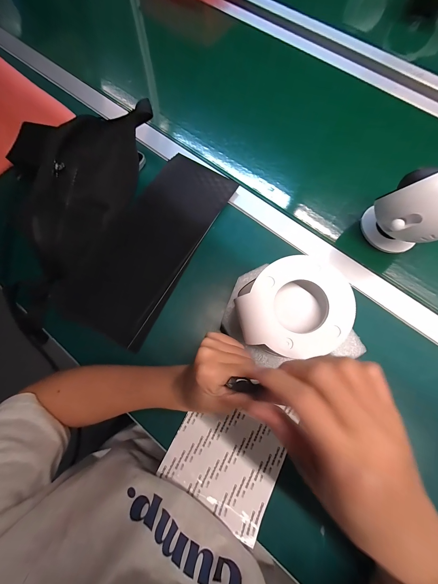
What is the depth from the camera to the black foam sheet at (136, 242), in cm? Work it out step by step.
Edge pixels: (195, 162), (92, 329)
Real size across the line of sight: about 31.6 cm
Apparent size = sqrt((195 - 92)^2 + (329 - 162)^2) = 196 px
Focal length: about 220 px
Distance from the camera = focal length * real size / apparent size = 220 * 31.6 / 196 = 35.5 cm
